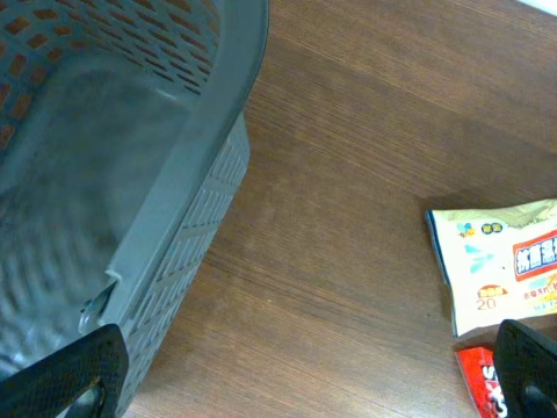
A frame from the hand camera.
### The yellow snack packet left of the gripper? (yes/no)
No.

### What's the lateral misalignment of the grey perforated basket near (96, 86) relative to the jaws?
Left by 23.4 centimeters.

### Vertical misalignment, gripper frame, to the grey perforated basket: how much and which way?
Up by 1.4 centimeters.

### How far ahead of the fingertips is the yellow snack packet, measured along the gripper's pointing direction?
Around 25.5 centimeters.

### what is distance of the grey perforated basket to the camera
Around 40.3 centimeters.

